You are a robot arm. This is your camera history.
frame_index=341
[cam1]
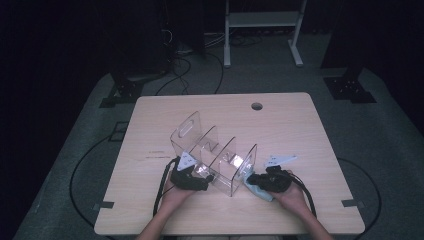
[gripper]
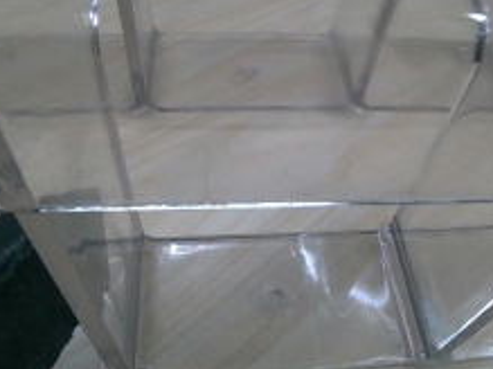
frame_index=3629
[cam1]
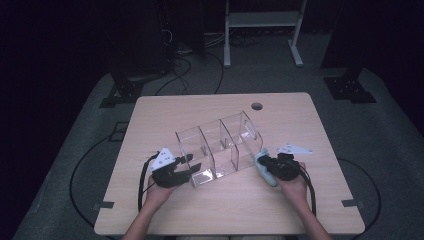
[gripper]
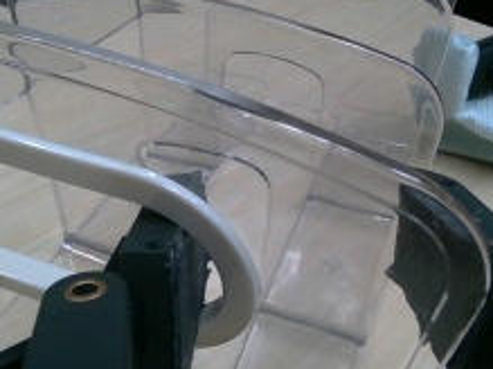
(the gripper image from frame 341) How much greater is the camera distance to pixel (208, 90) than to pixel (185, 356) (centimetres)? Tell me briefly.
I'd say 7.5 cm.
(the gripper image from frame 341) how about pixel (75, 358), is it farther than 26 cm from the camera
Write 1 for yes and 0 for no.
0
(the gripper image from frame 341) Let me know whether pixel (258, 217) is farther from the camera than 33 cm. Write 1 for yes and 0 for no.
0
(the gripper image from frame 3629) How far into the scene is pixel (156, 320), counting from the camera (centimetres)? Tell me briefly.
The camera is 7.6 cm from pixel (156, 320).
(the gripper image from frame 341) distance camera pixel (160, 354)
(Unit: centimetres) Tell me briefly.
The depth is 11.9 cm.
